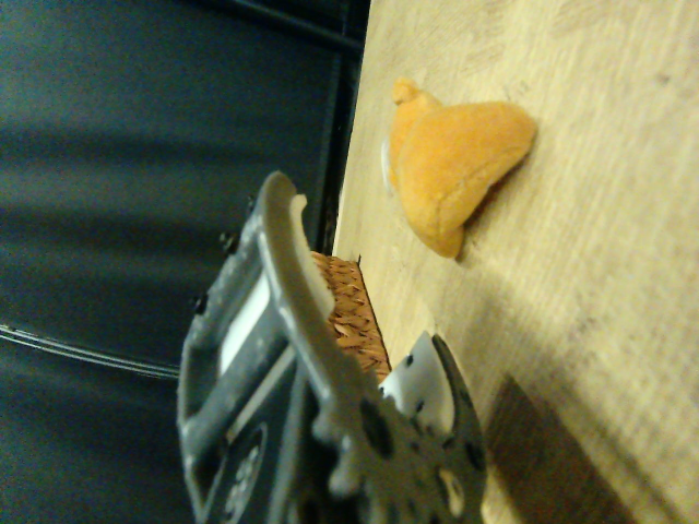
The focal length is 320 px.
Q1. Give the depth of point (44, 39) relative to the camera. Report lengths in inches. Answer in JSON.
A1. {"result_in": 20.8}

